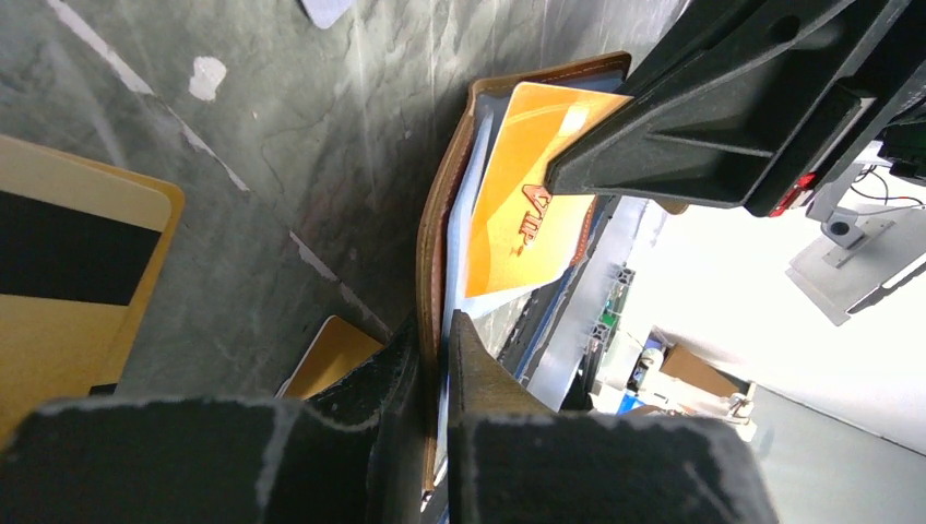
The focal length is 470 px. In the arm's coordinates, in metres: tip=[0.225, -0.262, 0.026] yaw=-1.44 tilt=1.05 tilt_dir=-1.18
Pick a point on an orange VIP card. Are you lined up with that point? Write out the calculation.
Orange VIP card: pixel (525, 231)
Going straight down, the gripper lands at: (392, 298)
Gap right in the image ~ 0.049 m
Gap up in the image ~ 0.007 m
Image right, in the arm's axes = (cos(yaw), sin(yaw)) = (cos(-1.44), sin(-1.44)) = (0.130, -0.991)
Image up, in the arm's axes = (-sin(yaw), cos(yaw)) = (0.991, 0.130)
Move = gap right * image right + gap up * image up = 0.049 * (0.130, -0.991) + 0.007 * (0.991, 0.130) = (0.013, -0.048) m
New position = tip + move = (0.225, -0.262) + (0.013, -0.048) = (0.238, -0.310) m
Length of the move = sqrt(0.013**2 + (-0.048)**2) = 0.050 m
Lined up (within 0.02 m)? 0.050 >= 0.02, so no
